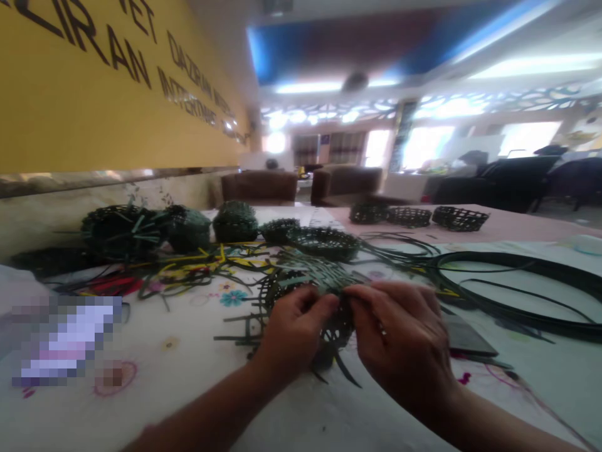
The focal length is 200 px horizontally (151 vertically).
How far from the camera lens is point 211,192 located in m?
1.922

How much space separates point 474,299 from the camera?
47.5 cm

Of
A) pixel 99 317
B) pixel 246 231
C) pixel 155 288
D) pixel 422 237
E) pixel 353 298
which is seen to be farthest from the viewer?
pixel 422 237

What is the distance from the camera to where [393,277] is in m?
0.546

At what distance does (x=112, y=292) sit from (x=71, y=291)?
10.5 centimetres

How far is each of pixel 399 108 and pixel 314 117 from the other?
189.4 cm

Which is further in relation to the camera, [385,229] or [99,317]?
[385,229]

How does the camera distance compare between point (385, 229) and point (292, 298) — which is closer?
point (292, 298)

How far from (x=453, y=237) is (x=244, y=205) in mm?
805

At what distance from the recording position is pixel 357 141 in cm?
573.4

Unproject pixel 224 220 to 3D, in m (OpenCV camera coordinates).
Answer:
(-0.272, -0.027, 0.655)

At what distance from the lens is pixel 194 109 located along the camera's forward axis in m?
1.548

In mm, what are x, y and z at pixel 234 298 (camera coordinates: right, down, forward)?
(-149, 217, 412)

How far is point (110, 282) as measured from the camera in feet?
1.361

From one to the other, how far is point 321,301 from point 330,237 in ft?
1.599

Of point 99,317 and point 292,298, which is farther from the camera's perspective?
point 99,317

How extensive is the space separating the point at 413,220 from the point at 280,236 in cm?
63.5

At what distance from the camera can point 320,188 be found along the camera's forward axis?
1852 mm

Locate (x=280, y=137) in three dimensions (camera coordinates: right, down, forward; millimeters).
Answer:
(-528, -2872, 4849)

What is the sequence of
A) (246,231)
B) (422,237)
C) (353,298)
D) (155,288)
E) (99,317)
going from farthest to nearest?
(422,237)
(246,231)
(155,288)
(99,317)
(353,298)

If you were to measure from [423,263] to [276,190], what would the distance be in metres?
1.464

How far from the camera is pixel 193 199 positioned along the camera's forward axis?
5.055ft

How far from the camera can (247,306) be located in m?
0.390
